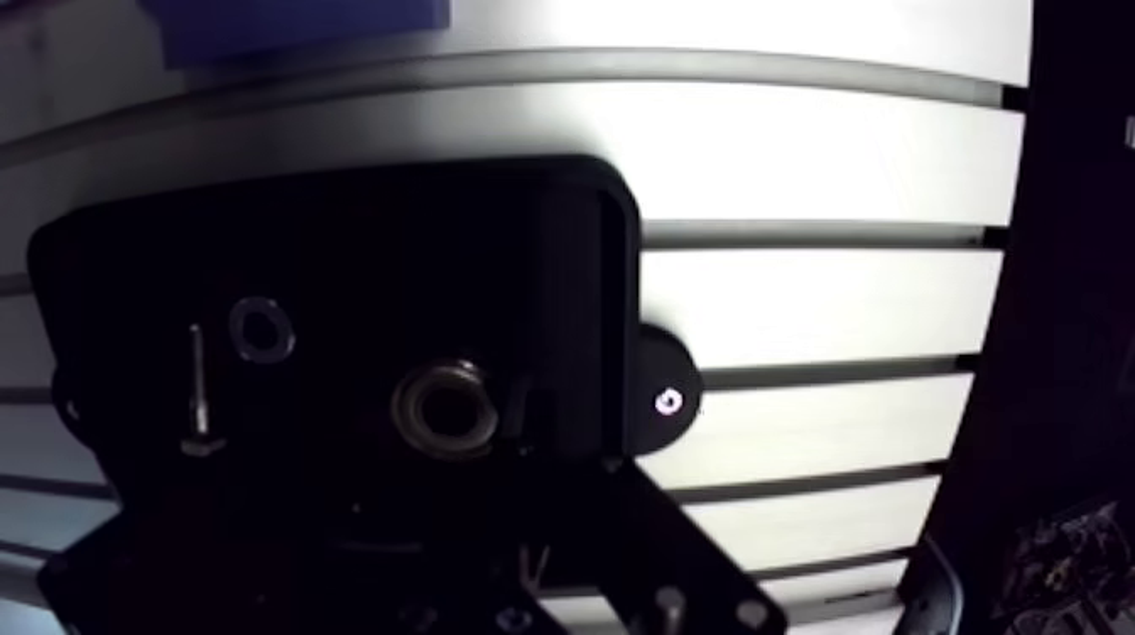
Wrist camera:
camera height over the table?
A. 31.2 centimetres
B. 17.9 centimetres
B. 17.9 centimetres
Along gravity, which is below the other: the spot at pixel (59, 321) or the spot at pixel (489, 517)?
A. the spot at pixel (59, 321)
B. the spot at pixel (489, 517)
A. the spot at pixel (59, 321)
